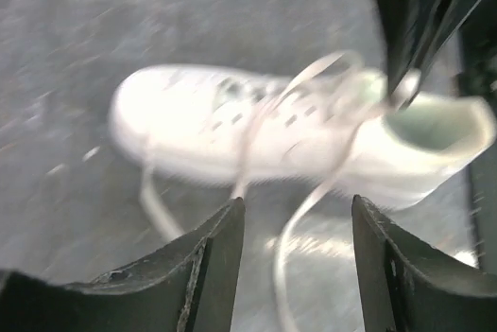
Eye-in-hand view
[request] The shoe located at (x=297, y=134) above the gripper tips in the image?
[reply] yes
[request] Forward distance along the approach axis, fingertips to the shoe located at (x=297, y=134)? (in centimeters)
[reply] 9.9cm
